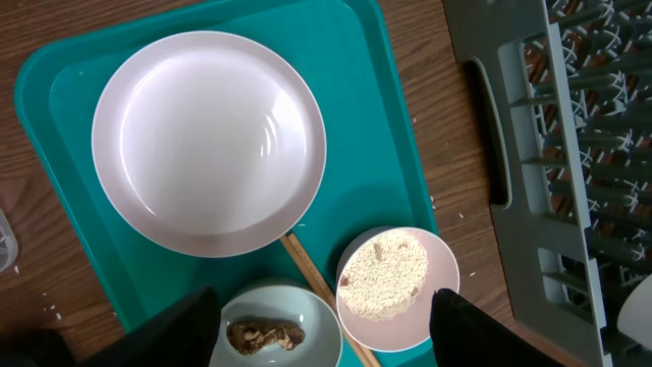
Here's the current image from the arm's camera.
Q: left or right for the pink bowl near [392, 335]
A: right
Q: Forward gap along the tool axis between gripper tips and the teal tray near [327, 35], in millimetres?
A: 255 mm
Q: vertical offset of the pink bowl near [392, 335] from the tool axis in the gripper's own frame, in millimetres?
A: down by 202 mm
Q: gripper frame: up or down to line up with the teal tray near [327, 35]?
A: up
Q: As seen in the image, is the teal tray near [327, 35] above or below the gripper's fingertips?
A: above
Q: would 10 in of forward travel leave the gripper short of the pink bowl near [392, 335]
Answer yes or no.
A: no
